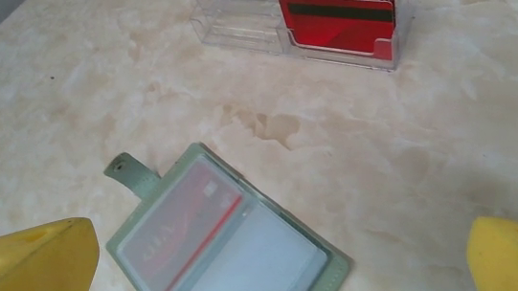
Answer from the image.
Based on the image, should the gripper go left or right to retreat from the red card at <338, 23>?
left
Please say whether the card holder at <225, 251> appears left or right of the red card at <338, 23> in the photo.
left
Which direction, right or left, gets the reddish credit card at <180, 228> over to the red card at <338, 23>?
right
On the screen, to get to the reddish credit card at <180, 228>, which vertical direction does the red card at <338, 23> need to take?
down
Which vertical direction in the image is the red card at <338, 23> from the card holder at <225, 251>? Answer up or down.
up
